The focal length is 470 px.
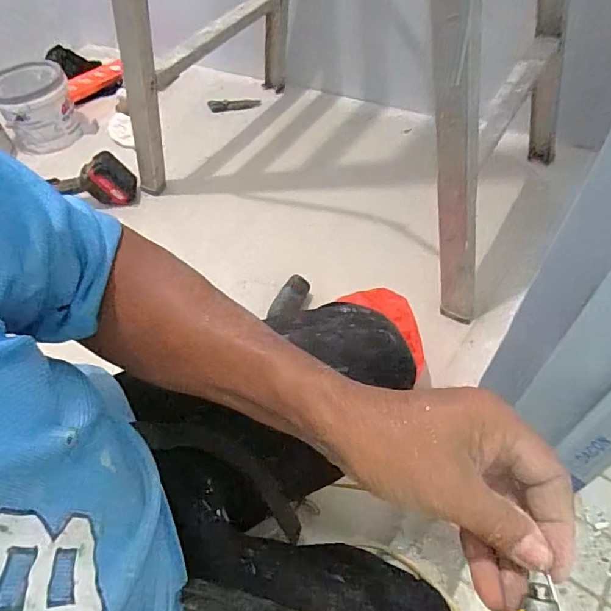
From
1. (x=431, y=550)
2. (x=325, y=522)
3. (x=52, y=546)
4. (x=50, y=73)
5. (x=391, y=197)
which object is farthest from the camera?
(x=50, y=73)

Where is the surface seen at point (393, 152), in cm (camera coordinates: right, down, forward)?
(22.6, -39.6, 121.8)

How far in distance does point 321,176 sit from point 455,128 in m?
0.583

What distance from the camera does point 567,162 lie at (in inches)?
45.20

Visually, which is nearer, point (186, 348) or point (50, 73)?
point (186, 348)

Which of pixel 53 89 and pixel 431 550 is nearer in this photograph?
pixel 431 550

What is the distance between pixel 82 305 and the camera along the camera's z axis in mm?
328

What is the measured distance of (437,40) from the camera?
0.757 metres

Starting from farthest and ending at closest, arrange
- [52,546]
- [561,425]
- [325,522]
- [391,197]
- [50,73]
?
[50,73] → [391,197] → [325,522] → [561,425] → [52,546]

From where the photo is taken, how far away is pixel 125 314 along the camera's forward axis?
32.7cm

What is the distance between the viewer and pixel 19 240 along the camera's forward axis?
263 millimetres

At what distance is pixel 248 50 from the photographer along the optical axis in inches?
52.75

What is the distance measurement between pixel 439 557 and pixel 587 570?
209mm

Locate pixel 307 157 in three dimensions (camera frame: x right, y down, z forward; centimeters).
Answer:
(0.6, -39.8, 126.9)

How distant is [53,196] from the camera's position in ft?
0.968

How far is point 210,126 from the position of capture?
1.455 metres

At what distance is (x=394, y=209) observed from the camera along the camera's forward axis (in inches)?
44.11

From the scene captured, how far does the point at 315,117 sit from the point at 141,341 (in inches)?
48.60

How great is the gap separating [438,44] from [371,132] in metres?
0.575

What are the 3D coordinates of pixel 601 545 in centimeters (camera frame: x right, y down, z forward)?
(41.2, 33.4, 65.7)

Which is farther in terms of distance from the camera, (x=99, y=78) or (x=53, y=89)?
(x=99, y=78)

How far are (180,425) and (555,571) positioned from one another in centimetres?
31.1

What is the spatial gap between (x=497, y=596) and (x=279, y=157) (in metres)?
1.177
